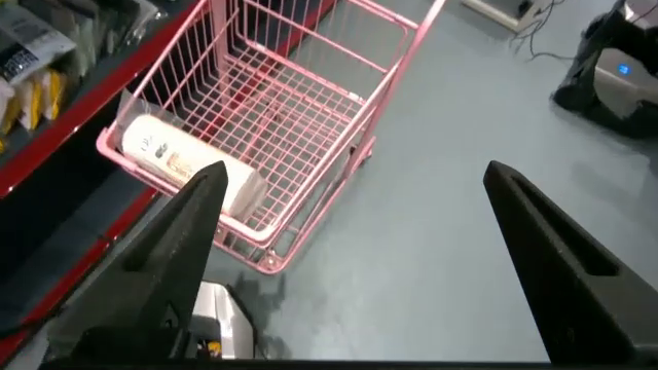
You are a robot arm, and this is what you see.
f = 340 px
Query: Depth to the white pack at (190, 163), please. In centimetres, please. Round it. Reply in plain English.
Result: Maybe 48 centimetres.
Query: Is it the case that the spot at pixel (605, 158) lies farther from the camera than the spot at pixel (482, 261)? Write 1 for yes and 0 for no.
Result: 1
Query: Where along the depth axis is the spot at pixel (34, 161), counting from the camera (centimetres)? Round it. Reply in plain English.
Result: Estimated at 75 centimetres.
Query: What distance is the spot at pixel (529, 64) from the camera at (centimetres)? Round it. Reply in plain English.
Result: The depth is 150 centimetres.
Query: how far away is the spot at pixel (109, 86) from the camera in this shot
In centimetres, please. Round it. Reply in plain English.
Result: Depth: 81 centimetres.
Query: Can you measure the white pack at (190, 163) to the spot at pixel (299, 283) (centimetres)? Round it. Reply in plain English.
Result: Best guess: 72 centimetres.
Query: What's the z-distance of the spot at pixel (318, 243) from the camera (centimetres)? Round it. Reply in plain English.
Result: Somewhere near 115 centimetres.
